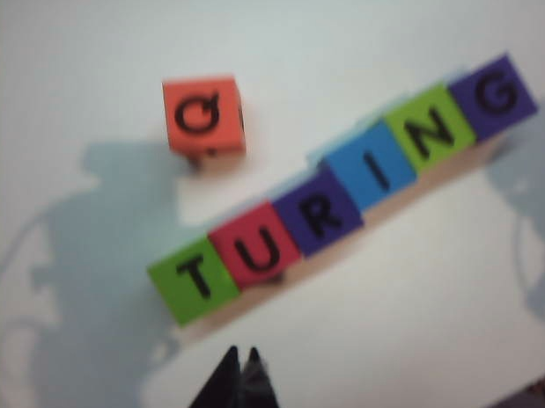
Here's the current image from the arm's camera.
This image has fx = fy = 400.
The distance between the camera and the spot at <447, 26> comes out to 333 mm.
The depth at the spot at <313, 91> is 333 mm.
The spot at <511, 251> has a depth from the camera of 330 mm.
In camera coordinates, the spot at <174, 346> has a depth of 334 mm.
